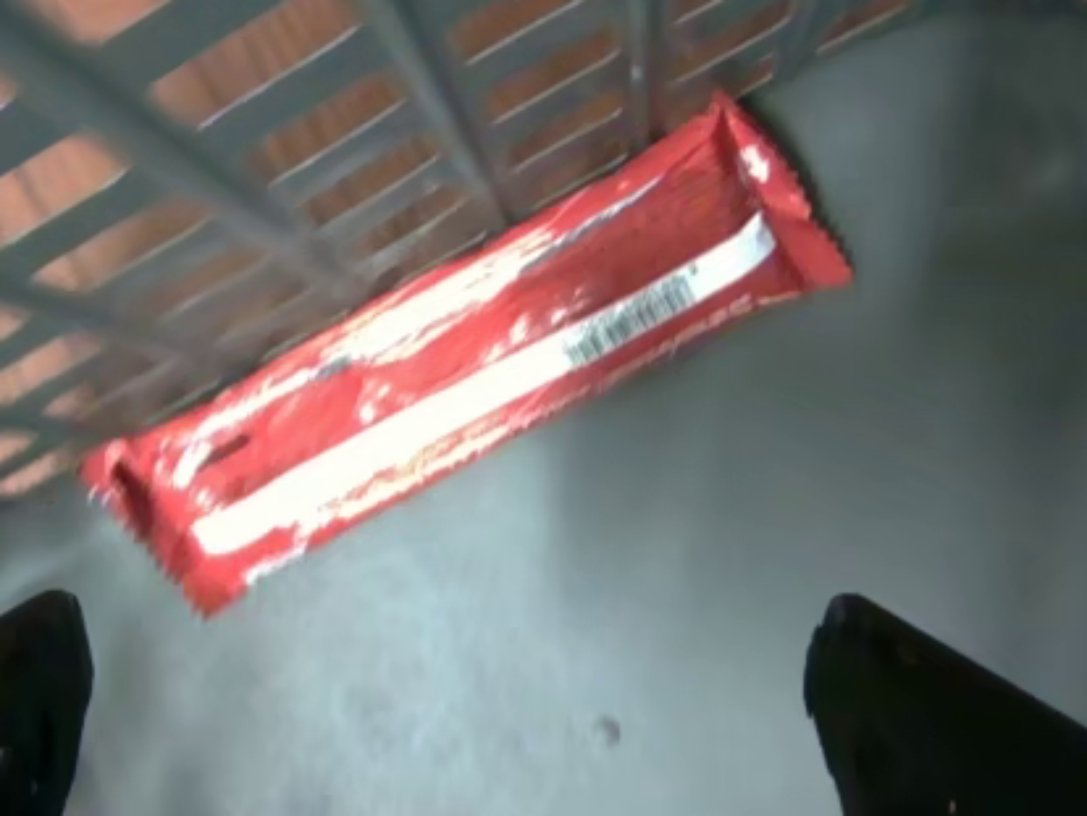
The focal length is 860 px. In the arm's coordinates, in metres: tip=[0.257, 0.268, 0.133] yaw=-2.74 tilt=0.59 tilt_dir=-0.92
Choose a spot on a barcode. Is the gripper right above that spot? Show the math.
Barcode: pixel (660, 300)
Spot straight below the gripper: (513, 538)
Error right in the picture ≈ 0.033 m
Error up in the picture ≈ 0.053 m
Picture right, in the arm's axes = (cos(yaw), sin(yaw)) = (cos(-2.74), sin(-2.74)) = (-0.920, -0.391)
Picture up, in the arm's axes = (-sin(yaw), cos(yaw)) = (0.391, -0.920)
Move = error right * picture right + error up * picture up = 0.033 * (-0.920, -0.391) + 0.053 * (0.391, -0.920) = (-0.010, -0.062) m
Target = tip + move = (0.257, 0.268) + (-0.010, -0.062) = (0.247, 0.206) m
Distance to move = sqrt((-0.010)^2 + (-0.062)^2) = 0.063 m
Lined up (within 0.02 m)? 0.063 >= 0.02, so no
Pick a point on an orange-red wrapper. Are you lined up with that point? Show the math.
Orange-red wrapper: pixel (683, 242)
Spot straight below the gripper: (513, 538)
Error right in the picture ≈ 0.037 m
Error up in the picture ≈ 0.065 m
Picture right, in the arm's axes = (cos(yaw), sin(yaw)) = (cos(-2.74), sin(-2.74)) = (-0.920, -0.391)
Picture up, in the arm's axes = (-sin(yaw), cos(yaw)) = (0.391, -0.920)
Move = error right * picture right + error up * picture up = 0.037 * (-0.920, -0.391) + 0.065 * (0.391, -0.920) = (-0.009, -0.074) m
Target = tip + move = (0.257, 0.268) + (-0.009, -0.074) = (0.248, 0.194) m
Distance to move = sqrt((-0.009)^2 + (-0.074)^2) = 0.075 m
Lined up (within 0.02 m)? 0.075 >= 0.02, so no
